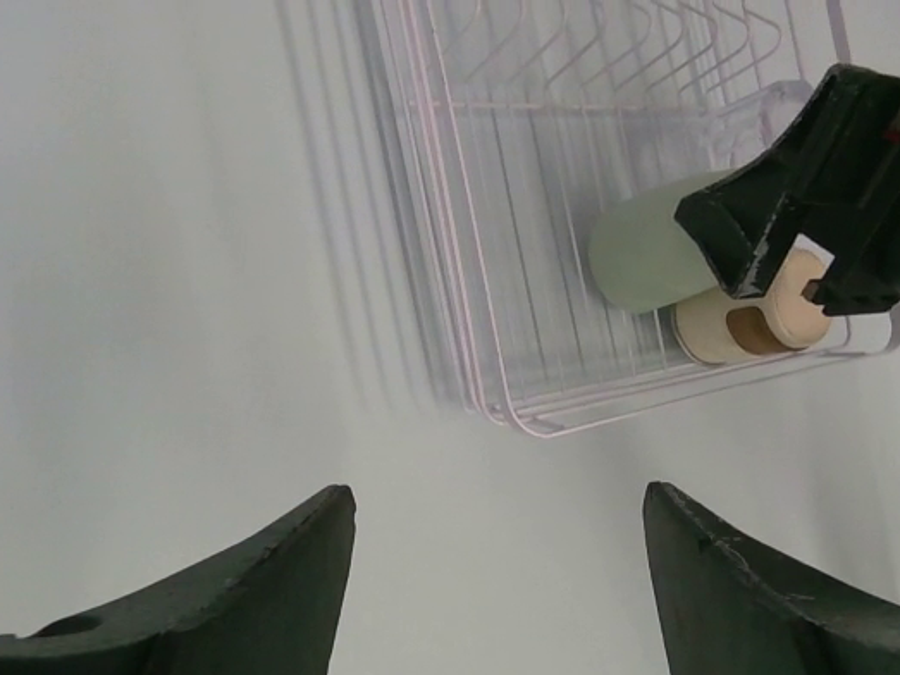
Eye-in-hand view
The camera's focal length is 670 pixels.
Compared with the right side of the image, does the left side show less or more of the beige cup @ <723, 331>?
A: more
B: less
B: less
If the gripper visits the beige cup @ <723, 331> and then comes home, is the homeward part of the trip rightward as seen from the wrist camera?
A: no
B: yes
A: no
